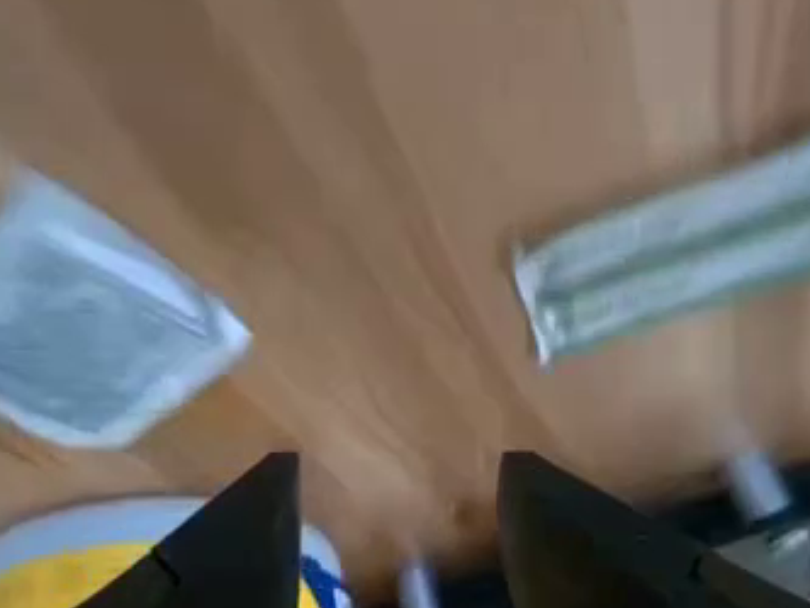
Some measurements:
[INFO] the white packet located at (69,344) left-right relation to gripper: left
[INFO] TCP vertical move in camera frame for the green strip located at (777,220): up
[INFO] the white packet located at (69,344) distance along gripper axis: 4.8 cm
